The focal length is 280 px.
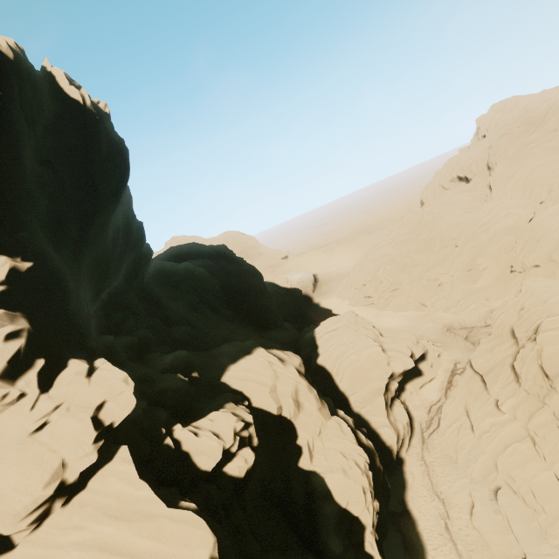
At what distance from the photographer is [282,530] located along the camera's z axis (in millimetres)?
15320

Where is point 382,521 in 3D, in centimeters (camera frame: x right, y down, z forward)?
(731, 1726, 1991)

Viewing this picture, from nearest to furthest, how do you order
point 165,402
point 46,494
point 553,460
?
1. point 46,494
2. point 165,402
3. point 553,460

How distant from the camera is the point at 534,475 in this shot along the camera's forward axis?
19.7 m

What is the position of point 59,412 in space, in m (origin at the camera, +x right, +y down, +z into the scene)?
(-8.96, 5.44, 11.41)

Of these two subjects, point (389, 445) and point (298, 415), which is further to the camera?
point (389, 445)

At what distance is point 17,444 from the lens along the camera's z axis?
10.4 metres

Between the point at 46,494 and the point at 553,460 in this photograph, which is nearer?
the point at 46,494

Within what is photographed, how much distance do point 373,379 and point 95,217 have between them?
27673 mm

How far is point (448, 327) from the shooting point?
44.5 metres

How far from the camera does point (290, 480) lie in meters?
18.0

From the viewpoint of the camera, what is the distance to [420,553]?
71.2 feet

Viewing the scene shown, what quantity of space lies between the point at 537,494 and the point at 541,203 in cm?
4677

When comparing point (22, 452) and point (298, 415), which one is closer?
point (22, 452)

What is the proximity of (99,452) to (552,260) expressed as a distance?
54.0 metres

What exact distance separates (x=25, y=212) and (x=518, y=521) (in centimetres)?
3577

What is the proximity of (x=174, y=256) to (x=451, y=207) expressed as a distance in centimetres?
5372

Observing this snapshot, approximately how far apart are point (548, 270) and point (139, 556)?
53701 millimetres

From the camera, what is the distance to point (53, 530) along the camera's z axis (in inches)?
398

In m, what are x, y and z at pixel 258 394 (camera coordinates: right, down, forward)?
(-1.52, 8.16, 19.86)

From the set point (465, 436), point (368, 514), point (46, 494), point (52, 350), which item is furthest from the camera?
point (465, 436)

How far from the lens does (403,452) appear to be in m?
28.3

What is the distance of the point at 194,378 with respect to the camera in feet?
60.3
